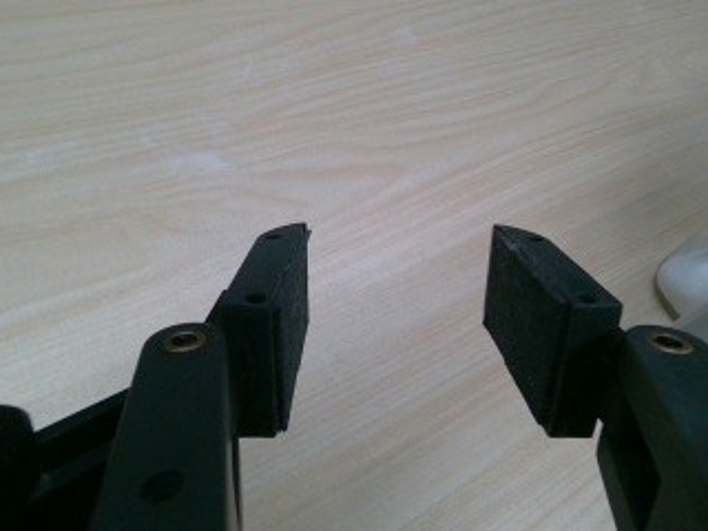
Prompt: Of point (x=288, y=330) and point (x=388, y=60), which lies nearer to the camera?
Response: point (x=288, y=330)

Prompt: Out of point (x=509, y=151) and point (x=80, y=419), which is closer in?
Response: point (x=80, y=419)

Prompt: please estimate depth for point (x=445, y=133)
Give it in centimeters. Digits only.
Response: 26.2

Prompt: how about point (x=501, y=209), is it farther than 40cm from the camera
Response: no

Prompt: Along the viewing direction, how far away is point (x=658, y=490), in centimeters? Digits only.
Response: 5.9

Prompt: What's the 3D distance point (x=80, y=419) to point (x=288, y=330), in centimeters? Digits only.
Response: 3.5

